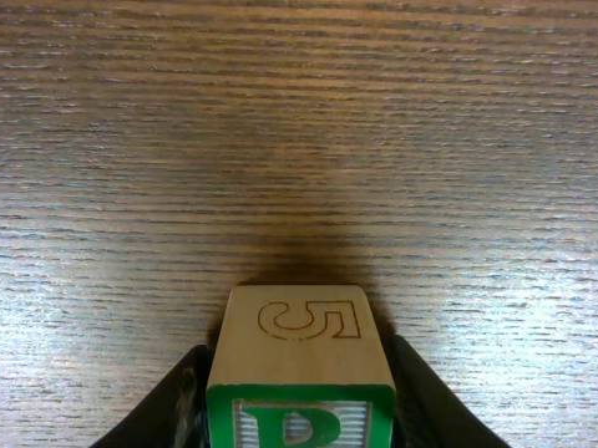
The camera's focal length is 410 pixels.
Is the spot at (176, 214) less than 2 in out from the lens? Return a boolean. False
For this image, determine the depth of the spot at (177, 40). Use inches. I'd say 2.9 in.
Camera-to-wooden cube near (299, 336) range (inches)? 3.1 in from the camera.
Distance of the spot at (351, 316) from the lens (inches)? About 3.3 in.
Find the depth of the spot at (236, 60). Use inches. I'd say 3.0 in.
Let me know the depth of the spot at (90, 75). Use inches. Roughly 3.0 in.
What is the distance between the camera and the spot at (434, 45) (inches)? Roughly 3.0 in from the viewpoint.
